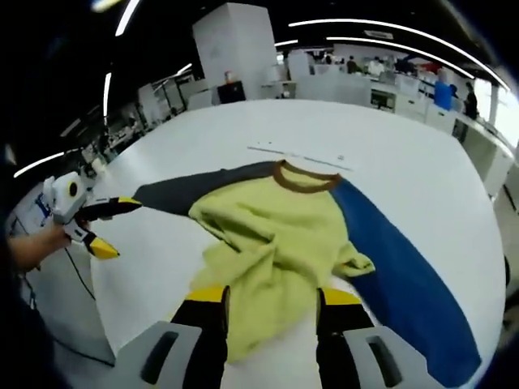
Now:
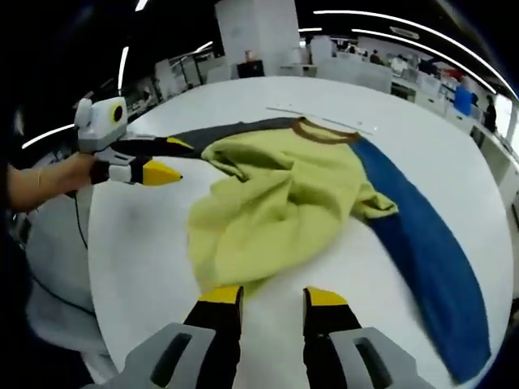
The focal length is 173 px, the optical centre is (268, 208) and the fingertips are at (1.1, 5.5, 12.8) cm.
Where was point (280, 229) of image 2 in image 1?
[268, 298]
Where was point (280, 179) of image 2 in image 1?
[264, 253]
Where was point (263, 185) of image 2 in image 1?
[249, 260]
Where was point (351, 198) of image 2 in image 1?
[329, 267]
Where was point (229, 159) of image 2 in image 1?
[215, 222]
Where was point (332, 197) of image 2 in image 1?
[311, 268]
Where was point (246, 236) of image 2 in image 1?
[240, 309]
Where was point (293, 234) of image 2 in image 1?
[280, 301]
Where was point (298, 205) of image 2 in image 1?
[282, 270]
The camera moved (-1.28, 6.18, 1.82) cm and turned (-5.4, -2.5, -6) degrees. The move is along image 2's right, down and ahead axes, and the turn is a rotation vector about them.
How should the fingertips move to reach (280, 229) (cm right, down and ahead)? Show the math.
Same point in image 1: (268, 298)
Lens distortion: too large to triangulate
Depth by eye ≈ 14.9 cm
Right of the camera = (x − centre x) × depth / focal length = (280 − 268) × 14.9 / 173 = 1.0 cm
Down from the camera = (y − centre y) × depth / focal length = (229 − 208) × 14.9 / 173 = 1.8 cm
Offset = (right, down, depth) − fingertips = (1.0, 1.8, 14.9) − (1.1, 5.5, 12.8) = (-0.1, -3.7, 2.1) cm
Is that point where the fingertips would close? no
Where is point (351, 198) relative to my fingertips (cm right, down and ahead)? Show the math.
Same point in image 1: (329, 267)
Lens distortion: too large to triangulate
Depth by eye ≈ 14.4 cm
Right of the camera ≈ 7.5 cm
Down from the camera ≈ -0.8 cm
Offset = (right, down, depth) − fingertips = (7.5, -0.8, 14.4) − (1.1, 5.5, 12.8) = (6.4, -6.3, 1.6) cm
Is that point where the fingertips would close? no
